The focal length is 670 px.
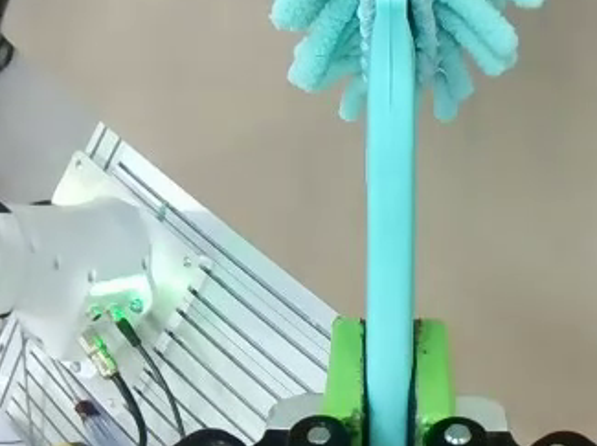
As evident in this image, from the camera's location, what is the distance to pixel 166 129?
24.31 inches

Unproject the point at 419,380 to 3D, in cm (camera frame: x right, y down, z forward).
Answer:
(2.2, 2.9, 12.0)

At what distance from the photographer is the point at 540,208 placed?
427mm

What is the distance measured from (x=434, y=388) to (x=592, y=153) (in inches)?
13.44

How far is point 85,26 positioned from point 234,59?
0.23 metres

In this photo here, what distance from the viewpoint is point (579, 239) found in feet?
1.35

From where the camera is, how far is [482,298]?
45.1cm

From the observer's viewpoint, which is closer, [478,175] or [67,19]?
[478,175]

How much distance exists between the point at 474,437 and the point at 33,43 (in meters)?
0.78

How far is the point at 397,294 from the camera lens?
12.3cm

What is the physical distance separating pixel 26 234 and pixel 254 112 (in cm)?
31.2

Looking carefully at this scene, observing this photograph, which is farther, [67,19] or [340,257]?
[67,19]

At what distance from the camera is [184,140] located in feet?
1.98

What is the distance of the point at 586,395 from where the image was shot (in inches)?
16.13

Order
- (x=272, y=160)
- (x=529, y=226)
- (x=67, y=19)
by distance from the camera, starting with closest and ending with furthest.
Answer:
(x=529, y=226), (x=272, y=160), (x=67, y=19)

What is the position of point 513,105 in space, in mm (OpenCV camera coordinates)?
(147, -79, 436)

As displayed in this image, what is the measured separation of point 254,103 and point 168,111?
0.10m

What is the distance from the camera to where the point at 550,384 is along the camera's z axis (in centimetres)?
42.4

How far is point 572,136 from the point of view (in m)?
0.41

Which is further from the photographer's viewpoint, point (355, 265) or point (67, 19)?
point (67, 19)

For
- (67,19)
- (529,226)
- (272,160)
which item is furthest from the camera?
(67,19)

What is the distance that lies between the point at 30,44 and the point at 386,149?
0.74 meters

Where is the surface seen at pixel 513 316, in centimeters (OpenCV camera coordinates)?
(14.5, 6.6, 43.8)
